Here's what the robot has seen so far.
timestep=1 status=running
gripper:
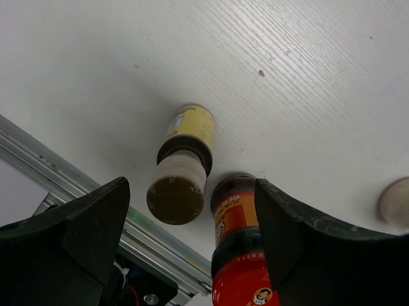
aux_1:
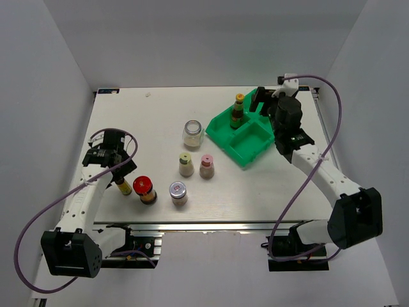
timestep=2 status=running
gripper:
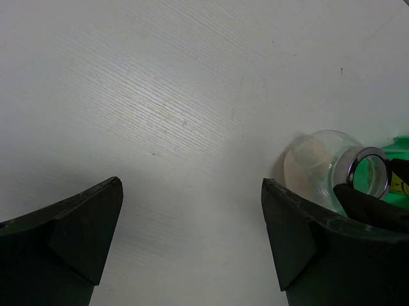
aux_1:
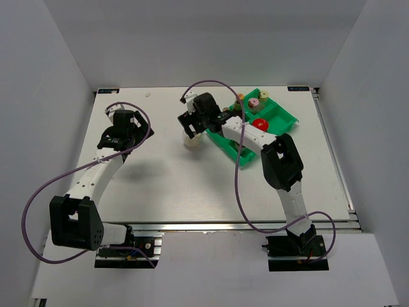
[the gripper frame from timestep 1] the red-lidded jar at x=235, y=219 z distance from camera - 20.3 cm
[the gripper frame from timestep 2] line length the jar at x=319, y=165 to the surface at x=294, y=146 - 6.7 cm
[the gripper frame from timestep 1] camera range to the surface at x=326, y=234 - 6.6 cm
